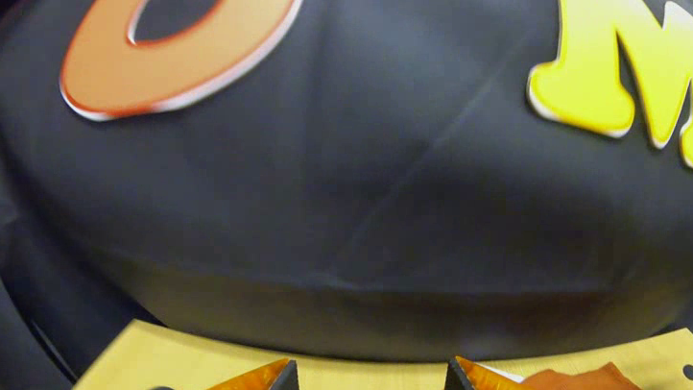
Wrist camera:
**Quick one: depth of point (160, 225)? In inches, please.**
8.7 in.

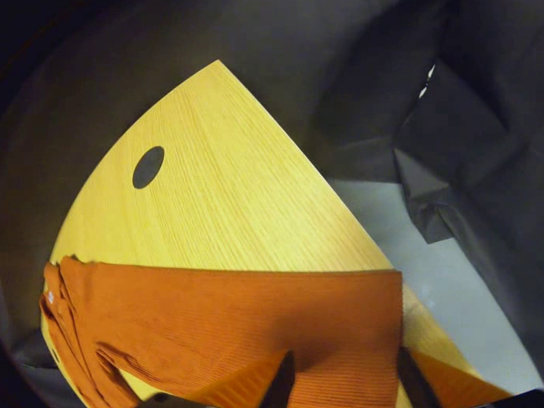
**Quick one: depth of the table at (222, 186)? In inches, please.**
8.4 in.

